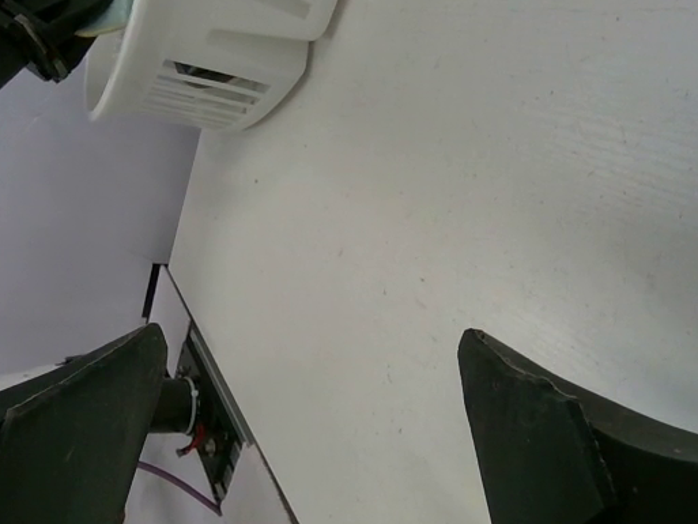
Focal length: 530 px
[request] Please report the distance between the lens and the surface at 396,61. Use inches. Round it.
[reply] 15
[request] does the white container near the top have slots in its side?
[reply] yes, there are slots in its side.
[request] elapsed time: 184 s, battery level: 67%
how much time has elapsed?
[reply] 184 s
[request] how far away is the white basket at 226,44 from the surface at 82,232
Use inches. Round it.
[reply] 19
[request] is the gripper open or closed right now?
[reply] it's open, with a wide gap between the two dark fingers.
[request] I want to know how far the surface at 510,172 is from the camera. Use inches. Round it.
[reply] 11
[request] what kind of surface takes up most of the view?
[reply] a white, slightly speckled tabletop
[request] Does the camera see the white basket at 226,44 at a greater distance than the surface at 229,428? Write 1 for yes and 0 for no.
[reply] 0
